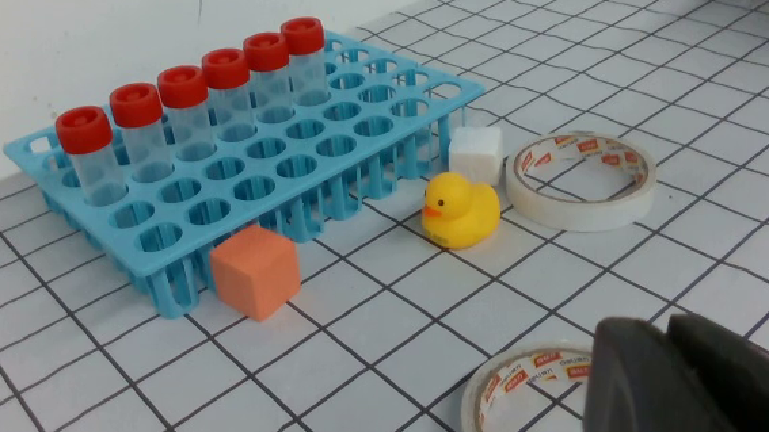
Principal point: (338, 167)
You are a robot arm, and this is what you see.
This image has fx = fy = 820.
Q: Provide the 3D position vector of the test tube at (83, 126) in the camera's frame, axes x right, y down, z forward, in cm.
A: [-13.8, -2.2, 45.0]
Q: in camera coordinates (x right, y down, z forward), what is the position of the tape roll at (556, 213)? use cm.
A: [13.1, 2.8, 49.5]
